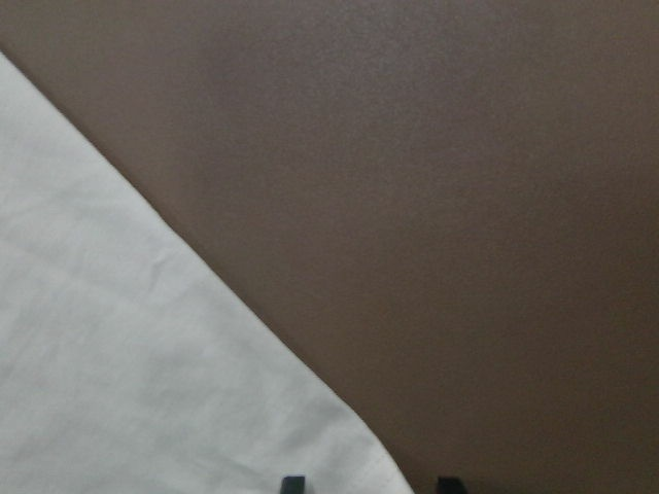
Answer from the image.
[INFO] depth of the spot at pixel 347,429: 155 mm
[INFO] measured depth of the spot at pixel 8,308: 174 mm
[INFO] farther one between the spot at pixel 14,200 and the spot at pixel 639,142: the spot at pixel 14,200
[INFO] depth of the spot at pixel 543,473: 148 mm
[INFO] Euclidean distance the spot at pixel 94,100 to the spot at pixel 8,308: 82 mm
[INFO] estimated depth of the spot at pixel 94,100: 172 mm
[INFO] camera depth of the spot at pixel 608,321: 146 mm
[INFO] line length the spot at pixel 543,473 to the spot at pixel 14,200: 204 mm
